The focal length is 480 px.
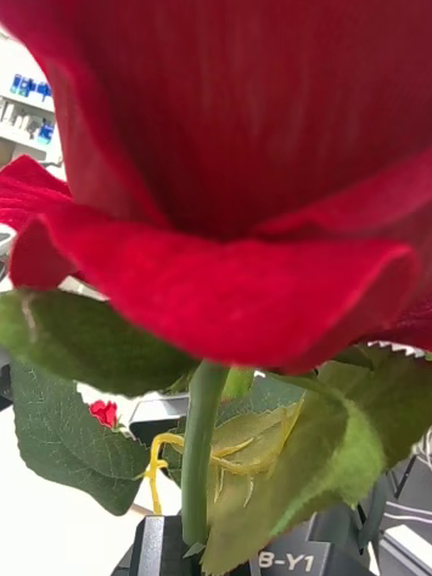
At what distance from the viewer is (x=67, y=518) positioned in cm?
66.6

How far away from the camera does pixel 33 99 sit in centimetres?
559.3

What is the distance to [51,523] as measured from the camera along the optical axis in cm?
64.7

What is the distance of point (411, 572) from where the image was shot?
2225mm

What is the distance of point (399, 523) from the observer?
2660 mm

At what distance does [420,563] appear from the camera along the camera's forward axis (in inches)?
88.83

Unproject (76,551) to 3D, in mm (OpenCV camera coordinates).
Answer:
(-183, 345, 612)

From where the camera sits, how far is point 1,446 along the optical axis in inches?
30.60

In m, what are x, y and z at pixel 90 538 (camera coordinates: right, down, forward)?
(-0.172, 0.345, 0.643)

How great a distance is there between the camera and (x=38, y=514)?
2.143 feet

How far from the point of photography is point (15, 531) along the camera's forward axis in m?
0.607
